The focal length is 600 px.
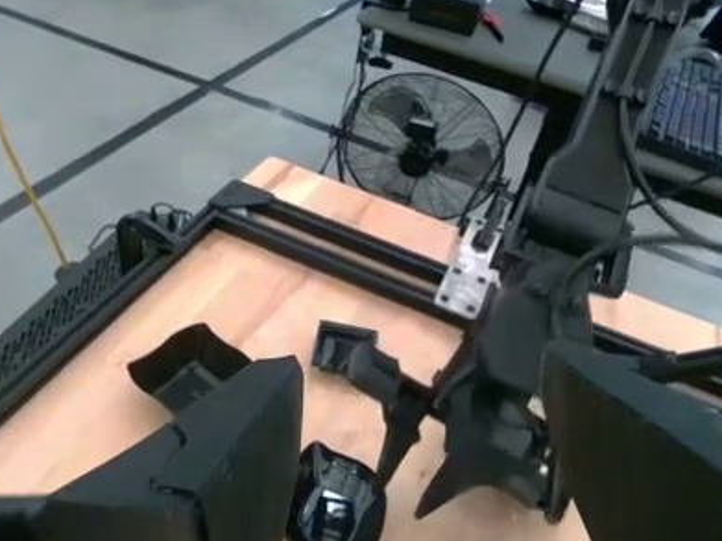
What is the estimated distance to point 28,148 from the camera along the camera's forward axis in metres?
2.175

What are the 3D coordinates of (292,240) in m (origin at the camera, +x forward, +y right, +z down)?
(0.710, -0.081, -0.035)

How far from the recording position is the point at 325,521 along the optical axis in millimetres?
456

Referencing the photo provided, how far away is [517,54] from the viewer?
3.062 feet

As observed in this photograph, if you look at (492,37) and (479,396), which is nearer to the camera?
(479,396)

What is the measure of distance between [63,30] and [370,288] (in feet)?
9.731

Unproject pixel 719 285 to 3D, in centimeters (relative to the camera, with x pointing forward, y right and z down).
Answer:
(228.1, 137.5, 5.6)

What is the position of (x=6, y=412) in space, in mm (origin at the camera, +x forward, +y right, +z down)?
(502, -299, 120)

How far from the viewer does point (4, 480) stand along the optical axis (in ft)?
1.522

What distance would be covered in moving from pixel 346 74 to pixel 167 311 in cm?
268.5

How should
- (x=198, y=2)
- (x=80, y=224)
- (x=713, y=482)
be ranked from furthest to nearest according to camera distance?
(x=198, y=2) > (x=80, y=224) > (x=713, y=482)

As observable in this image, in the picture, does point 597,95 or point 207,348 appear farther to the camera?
point 207,348

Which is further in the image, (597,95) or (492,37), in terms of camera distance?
(492,37)

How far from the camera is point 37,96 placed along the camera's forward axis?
8.015 ft

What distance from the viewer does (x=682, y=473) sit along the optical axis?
0.066 metres

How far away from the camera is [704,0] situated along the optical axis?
16.21 inches

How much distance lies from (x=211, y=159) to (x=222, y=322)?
5.983 ft

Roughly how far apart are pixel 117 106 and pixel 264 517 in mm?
2717

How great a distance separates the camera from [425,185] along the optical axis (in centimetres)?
197.8

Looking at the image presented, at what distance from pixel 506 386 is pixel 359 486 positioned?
18.3cm

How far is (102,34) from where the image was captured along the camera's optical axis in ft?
9.729

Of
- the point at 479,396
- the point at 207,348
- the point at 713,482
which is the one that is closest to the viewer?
the point at 713,482

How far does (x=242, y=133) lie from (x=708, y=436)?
255.4 centimetres
